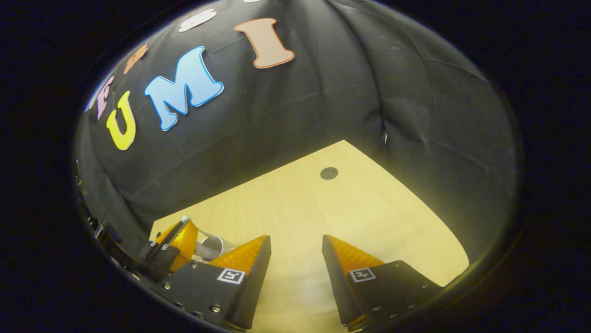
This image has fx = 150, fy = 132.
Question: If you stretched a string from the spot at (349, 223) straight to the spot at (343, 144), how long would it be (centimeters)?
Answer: ~39.2 centimeters

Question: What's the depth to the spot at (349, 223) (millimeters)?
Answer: ~298 millimeters

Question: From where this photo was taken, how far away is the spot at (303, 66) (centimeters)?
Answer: ~39.3 centimeters

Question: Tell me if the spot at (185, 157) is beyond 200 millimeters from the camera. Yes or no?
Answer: Yes

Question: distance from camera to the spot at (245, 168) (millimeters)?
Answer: ~603 millimeters

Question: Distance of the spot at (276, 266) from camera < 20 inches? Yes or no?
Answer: Yes

